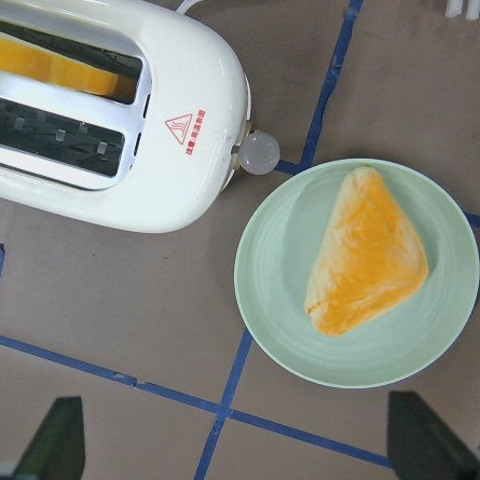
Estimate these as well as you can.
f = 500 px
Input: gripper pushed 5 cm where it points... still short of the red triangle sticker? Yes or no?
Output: Yes
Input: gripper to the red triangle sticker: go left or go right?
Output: Left
